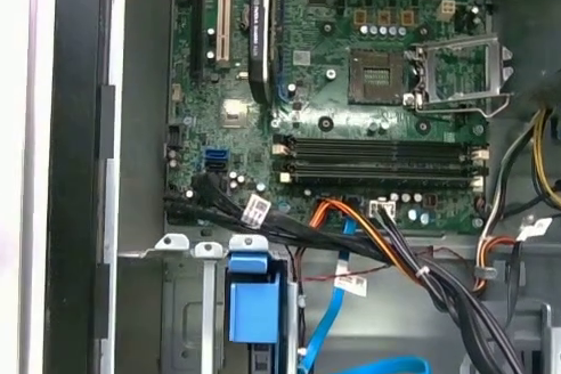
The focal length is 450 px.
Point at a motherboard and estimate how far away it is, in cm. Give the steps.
Position in the image: (332, 76)
Edges: (170, 84), (489, 97)
Apparent size = sqrt((489 - 170)^2 + (97 - 84)^2) = 319 px
Physical size ≈ 23.6 cm
Depth = focal length * physical size / apparent size = 450 * 23.6 / 319 = 33.3 cm
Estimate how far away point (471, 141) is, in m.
0.340
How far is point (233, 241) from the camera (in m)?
0.202
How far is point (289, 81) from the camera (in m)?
0.347
